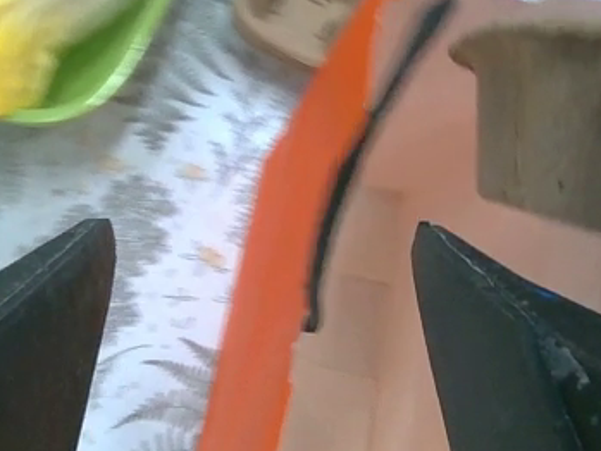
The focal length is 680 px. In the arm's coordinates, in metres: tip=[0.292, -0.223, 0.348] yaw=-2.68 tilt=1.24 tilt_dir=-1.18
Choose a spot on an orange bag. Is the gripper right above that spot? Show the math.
Orange bag: pixel (322, 446)
Going straight down, the gripper lands at: (172, 347)
Offset right in the image ~ 0.103 m
Offset up in the image ~ -0.061 m
Image right, in the arm's axes = (cos(yaw), sin(yaw)) = (cos(-2.68), sin(-2.68)) = (-0.895, -0.445)
Image up, in the arm's axes = (-sin(yaw), cos(yaw)) = (0.445, -0.895)
Move = offset right * image right + offset up * image up = 0.103 * (-0.895, -0.445) + (-0.061) * (0.445, -0.895) = (-0.119, 0.009) m
Goal = tip + move = (0.292, -0.223) + (-0.119, 0.009) = (0.173, -0.214) m
Length of the move = sqrt((-0.119)**2 + 0.009**2) = 0.119 m
Lined up (within 0.02 m)? 0.119 >= 0.02, so no
